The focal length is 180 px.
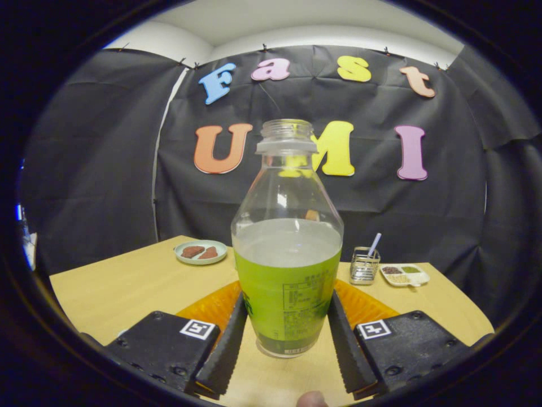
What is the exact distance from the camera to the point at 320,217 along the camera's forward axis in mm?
95

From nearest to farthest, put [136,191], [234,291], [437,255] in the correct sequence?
[234,291], [437,255], [136,191]

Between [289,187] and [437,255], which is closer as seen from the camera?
[289,187]

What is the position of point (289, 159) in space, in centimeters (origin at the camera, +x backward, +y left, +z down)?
(-9.9, -1.0, -2.8)

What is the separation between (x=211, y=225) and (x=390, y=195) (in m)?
0.83

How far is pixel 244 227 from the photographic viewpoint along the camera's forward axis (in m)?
0.10

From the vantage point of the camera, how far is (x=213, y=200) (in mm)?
842

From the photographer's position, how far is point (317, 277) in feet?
0.29

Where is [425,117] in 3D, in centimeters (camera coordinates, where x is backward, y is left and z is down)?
(-51.4, -71.1, -47.9)

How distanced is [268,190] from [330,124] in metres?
0.75

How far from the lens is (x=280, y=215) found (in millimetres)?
93

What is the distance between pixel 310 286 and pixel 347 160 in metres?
0.71

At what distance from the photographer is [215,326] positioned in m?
0.07

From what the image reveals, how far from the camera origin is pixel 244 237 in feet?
0.32

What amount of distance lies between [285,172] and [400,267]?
61.4 cm

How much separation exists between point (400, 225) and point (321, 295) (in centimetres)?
73.1

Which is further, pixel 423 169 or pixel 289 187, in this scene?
pixel 423 169

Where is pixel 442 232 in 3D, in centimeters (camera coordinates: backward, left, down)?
(-52.9, -76.5, 14.8)

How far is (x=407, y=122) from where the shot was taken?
56.7 cm

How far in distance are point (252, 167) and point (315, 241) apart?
2.417 feet

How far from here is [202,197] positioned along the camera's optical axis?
0.85 m

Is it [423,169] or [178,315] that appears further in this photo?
[423,169]

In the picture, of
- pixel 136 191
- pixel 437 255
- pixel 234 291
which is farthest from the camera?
pixel 136 191
